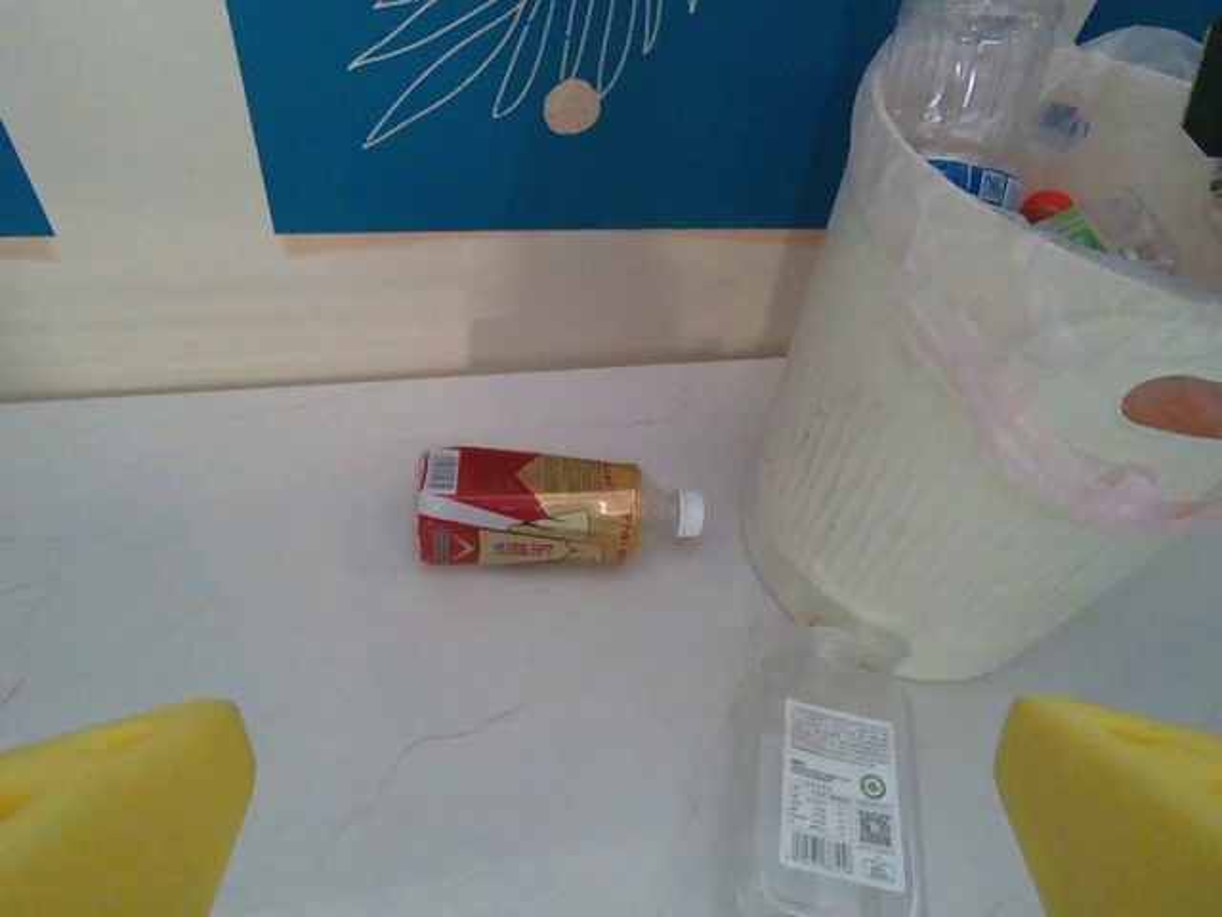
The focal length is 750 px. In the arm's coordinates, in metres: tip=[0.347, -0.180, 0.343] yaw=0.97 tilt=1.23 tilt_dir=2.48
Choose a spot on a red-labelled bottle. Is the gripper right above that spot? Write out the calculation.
Red-labelled bottle: pixel (545, 509)
Going straight down, the gripper lands: below the picture
Gap right in the picture ≈ -0.004 m
Gap up in the picture ≈ 0.253 m
Picture right, in the arm's axes = (cos(yaw), sin(yaw)) = (cos(0.97), sin(0.97)) = (0.565, 0.825)
Picture up, in the arm's axes = (-sin(yaw), cos(yaw)) = (-0.825, 0.565)
Move = gap right * picture right + gap up * picture up = -0.004 * (0.565, 0.825) + 0.253 * (-0.825, 0.565) = (-0.211, 0.140) m
Goal = tip + move = (0.347, -0.180) + (-0.211, 0.140) = (0.136, -0.040) m
Distance to move = sqrt((-0.211)^2 + 0.140^2) = 0.253 m
Lined up (within 0.02 m)? 0.253 >= 0.02, so no
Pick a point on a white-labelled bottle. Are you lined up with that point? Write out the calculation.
White-labelled bottle: pixel (831, 784)
Going straight down, the gripper lands: below the picture
Gap right in the picture ≈ 0.151 m
Gap up in the picture ≈ 0.105 m
Picture right, in the arm's axes = (cos(yaw), sin(yaw)) = (cos(0.97), sin(0.97)) = (0.565, 0.825)
Picture up, in the arm's axes = (-sin(yaw), cos(yaw)) = (-0.825, 0.565)
Move = gap right * picture right + gap up * picture up = 0.151 * (0.565, 0.825) + 0.105 * (-0.825, 0.565) = (-0.001, 0.184) m
Goal = tip + move = (0.347, -0.180) + (-0.001, 0.184) = (0.346, 0.004) m
Distance to move = sqrt((-0.001)^2 + 0.184^2) = 0.184 m
Lined up (within 0.02 m)? 0.184 >= 0.02, so no
